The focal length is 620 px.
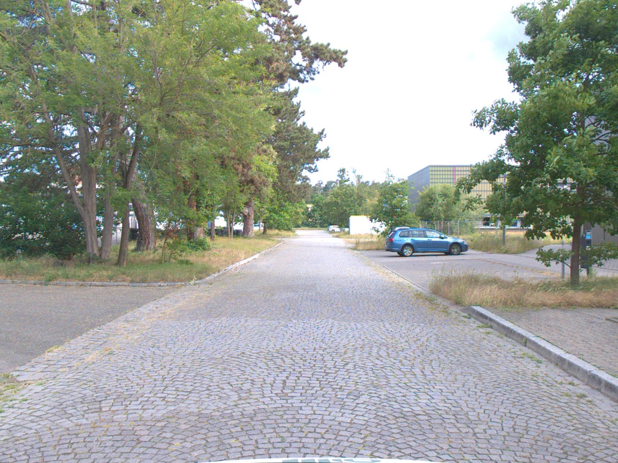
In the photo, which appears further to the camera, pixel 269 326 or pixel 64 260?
pixel 64 260

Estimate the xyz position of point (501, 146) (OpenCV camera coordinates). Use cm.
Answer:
(420, -177, 1368)

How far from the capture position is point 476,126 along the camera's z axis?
14668 mm

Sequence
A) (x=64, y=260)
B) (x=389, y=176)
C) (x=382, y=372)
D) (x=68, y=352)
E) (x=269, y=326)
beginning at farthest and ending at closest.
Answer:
1. (x=389, y=176)
2. (x=64, y=260)
3. (x=269, y=326)
4. (x=68, y=352)
5. (x=382, y=372)

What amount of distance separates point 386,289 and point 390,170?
101ft

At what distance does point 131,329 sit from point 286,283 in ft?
25.4

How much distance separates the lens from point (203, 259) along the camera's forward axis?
78.9 feet

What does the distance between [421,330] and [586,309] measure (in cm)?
352

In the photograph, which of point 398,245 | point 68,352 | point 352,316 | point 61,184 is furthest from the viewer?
point 398,245

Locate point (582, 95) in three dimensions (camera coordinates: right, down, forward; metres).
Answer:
(5.60, -2.66, 12.84)

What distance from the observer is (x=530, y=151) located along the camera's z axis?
1426cm

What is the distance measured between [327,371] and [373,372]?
20.9 inches

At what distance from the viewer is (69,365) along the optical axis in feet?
24.5

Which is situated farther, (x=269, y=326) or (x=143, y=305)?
(x=143, y=305)

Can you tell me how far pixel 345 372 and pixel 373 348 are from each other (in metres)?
1.37

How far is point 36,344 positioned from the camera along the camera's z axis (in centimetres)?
857

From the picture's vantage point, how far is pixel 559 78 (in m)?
12.9

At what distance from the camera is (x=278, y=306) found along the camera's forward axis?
1219cm

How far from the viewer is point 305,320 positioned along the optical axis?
33.6 feet

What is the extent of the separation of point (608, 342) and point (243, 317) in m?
5.63

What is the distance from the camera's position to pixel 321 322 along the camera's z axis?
1013 centimetres

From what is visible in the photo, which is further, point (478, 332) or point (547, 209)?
point (547, 209)

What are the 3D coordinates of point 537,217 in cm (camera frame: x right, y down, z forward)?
(495, -30, 1359)
